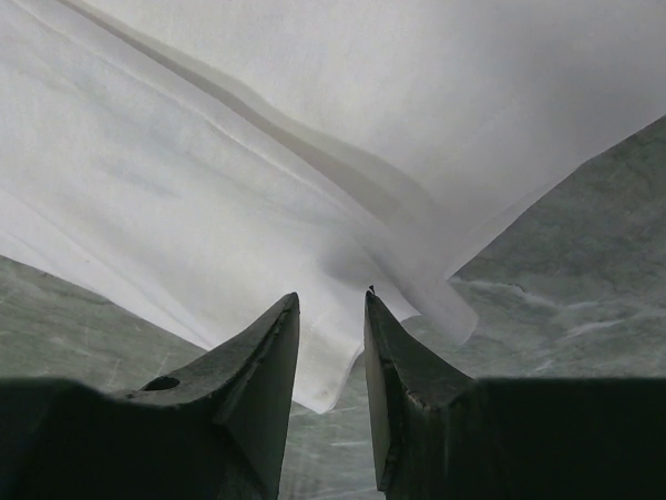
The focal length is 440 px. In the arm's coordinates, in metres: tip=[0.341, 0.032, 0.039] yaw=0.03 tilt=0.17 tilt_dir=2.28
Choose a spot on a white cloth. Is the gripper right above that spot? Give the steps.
White cloth: at (320, 142)
Going straight down, the gripper lands at: (339, 256)
Error right in the picture ≈ -0.005 m
Error up in the picture ≈ 0.046 m
Picture right, in the arm's axes = (cos(yaw), sin(yaw)) = (cos(0.03), sin(0.03)) = (1.000, 0.030)
Picture up, in the arm's axes = (-sin(yaw), cos(yaw)) = (-0.030, 1.000)
Move = error right · picture right + error up · picture up = -0.005 · (1.000, 0.030) + 0.046 · (-0.030, 1.000) = (-0.006, 0.046) m
Target = tip + move = (0.341, 0.032) + (-0.006, 0.046) = (0.335, 0.078) m
Distance to move = √((-0.006)² + 0.046²) = 0.046 m
Lined up (within 0.02 m)? 0.046 ≥ 0.02, so no
